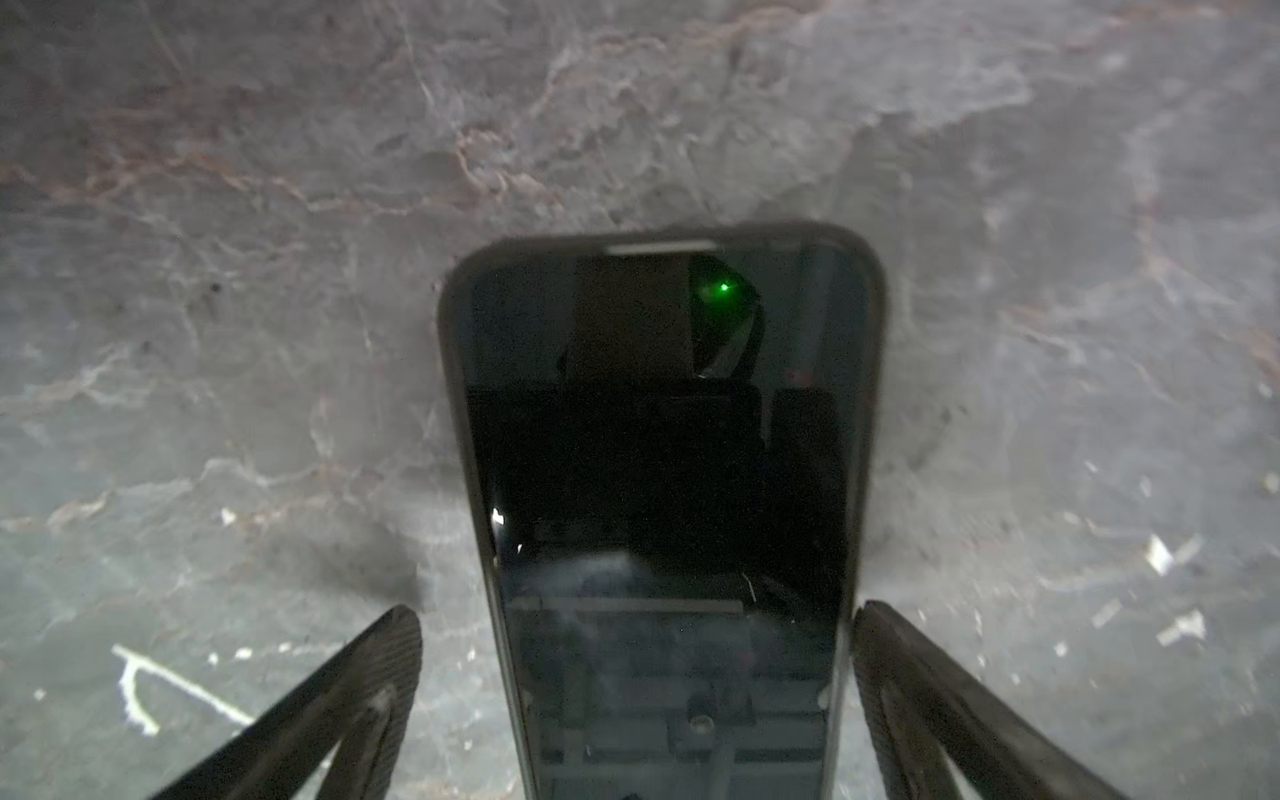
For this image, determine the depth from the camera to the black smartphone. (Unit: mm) 90 mm.
